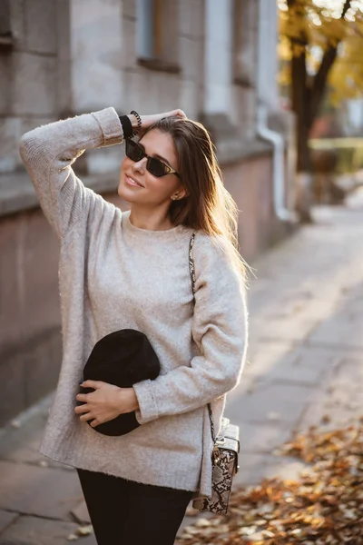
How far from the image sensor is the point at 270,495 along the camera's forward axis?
4.05 meters

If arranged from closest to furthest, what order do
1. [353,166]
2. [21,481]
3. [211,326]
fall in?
[211,326]
[21,481]
[353,166]

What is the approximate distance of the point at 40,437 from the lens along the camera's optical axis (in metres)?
4.89

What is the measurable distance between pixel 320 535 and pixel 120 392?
65.0 inches

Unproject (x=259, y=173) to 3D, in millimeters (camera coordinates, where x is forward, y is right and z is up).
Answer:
(11742, 1189, 1509)

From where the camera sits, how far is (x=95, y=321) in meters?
2.53

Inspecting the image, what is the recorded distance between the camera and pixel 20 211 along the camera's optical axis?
16.5ft

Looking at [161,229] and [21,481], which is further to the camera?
[21,481]

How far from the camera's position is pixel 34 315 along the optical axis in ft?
17.4

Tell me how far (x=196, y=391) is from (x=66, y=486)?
2146 mm

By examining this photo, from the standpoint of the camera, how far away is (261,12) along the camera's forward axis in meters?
12.1

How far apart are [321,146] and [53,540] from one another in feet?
81.3

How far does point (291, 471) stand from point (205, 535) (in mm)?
928

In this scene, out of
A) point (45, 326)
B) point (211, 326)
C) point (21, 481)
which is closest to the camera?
point (211, 326)

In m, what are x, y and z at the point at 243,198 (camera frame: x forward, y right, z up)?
(10.95, 0.89, 1.06)

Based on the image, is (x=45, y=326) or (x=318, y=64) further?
(x=318, y=64)

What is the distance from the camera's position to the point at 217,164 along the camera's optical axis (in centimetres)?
256

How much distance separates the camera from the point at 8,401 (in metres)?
5.05

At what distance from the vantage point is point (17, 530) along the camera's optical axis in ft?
12.2

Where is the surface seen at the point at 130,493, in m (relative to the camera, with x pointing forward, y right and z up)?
(2.54, -0.17, -0.73)

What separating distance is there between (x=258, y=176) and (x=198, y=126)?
9329 mm

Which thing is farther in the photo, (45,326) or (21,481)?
(45,326)

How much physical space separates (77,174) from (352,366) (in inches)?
110
